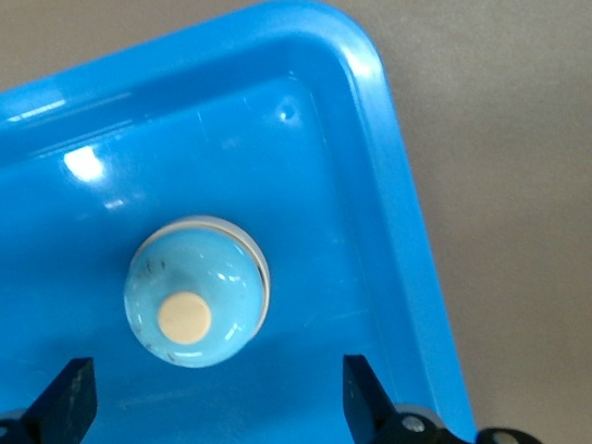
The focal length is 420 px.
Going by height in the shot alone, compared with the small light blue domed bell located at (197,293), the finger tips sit lower.
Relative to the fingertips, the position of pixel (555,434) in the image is lower.
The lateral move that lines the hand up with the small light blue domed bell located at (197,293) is 0.008 metres to the left.
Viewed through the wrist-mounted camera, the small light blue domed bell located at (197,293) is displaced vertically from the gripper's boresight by 0.029 metres up.
